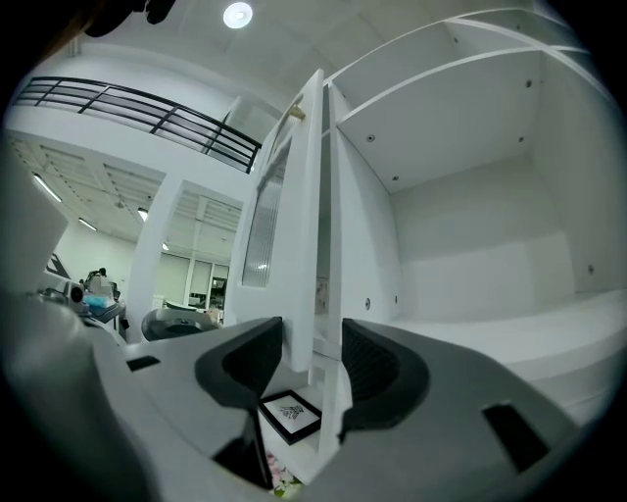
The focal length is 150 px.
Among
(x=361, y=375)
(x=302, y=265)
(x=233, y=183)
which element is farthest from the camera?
(x=233, y=183)

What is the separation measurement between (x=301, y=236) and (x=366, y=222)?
0.129 meters

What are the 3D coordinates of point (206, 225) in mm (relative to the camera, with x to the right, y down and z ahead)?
(-2073, -411, 2471)

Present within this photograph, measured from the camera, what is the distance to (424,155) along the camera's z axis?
0.222 m

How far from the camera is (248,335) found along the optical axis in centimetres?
6.3

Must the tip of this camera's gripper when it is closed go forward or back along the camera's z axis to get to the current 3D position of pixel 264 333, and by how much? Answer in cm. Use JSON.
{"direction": "back", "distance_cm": 3.4}

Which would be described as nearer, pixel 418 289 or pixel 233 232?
pixel 418 289

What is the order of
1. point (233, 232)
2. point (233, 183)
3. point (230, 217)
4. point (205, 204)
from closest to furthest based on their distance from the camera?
point (233, 183)
point (205, 204)
point (230, 217)
point (233, 232)

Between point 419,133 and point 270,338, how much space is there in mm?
342

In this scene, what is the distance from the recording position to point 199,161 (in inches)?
52.77

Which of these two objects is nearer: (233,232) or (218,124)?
(218,124)

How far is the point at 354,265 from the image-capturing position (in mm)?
158

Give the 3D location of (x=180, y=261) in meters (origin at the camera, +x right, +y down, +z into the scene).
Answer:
(-4.644, 0.485, 4.128)

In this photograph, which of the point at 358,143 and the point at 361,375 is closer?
the point at 361,375

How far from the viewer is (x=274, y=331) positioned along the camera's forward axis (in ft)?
0.283

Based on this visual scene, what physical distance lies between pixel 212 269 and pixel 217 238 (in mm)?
2703

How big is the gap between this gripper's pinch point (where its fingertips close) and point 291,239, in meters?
0.061

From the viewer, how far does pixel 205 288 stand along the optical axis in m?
4.717

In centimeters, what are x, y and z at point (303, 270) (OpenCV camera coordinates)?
(-0.8, 1.6, 10.5)

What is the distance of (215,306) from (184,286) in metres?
1.355

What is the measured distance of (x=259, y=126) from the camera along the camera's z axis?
9.467ft

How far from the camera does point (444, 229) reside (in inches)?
9.71

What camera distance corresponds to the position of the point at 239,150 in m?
1.962

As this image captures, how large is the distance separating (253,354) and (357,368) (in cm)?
6.1

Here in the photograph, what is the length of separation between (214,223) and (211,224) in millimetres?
78

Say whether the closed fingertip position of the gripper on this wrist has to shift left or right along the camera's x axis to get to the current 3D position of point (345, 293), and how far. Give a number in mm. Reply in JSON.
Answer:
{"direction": "right", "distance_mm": 37}

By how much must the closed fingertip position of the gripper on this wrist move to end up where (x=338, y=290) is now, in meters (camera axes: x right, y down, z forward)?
(0.030, -0.012, 0.029)
